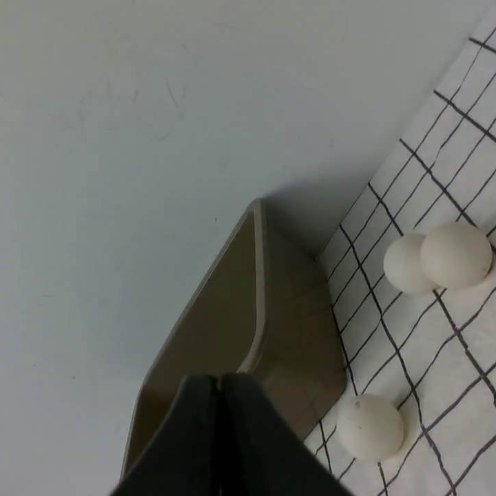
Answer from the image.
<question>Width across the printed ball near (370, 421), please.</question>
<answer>For the printed ball near (370, 421), the width is 4.0 centimeters.</answer>
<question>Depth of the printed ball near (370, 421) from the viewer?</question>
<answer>In camera coordinates, the printed ball near (370, 421) has a depth of 38.7 centimeters.</answer>
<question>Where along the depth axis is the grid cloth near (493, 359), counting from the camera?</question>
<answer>The grid cloth near (493, 359) sits 34.8 centimeters from the camera.</answer>
